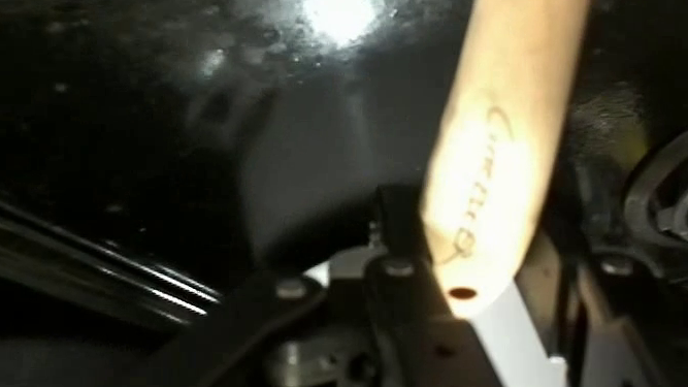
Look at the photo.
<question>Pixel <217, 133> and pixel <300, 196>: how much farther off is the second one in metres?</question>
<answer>0.063 metres behind.</answer>
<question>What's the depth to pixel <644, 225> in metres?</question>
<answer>Maybe 0.459 metres.</answer>
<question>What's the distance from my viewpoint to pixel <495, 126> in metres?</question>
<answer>That's 0.142 metres.</answer>
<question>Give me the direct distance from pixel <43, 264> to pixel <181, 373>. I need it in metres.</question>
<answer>The distance is about 0.299 metres.</answer>
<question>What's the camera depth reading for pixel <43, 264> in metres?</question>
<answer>0.371 metres or so.</answer>
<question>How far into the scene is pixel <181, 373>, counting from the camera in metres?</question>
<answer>Maybe 0.099 metres.</answer>
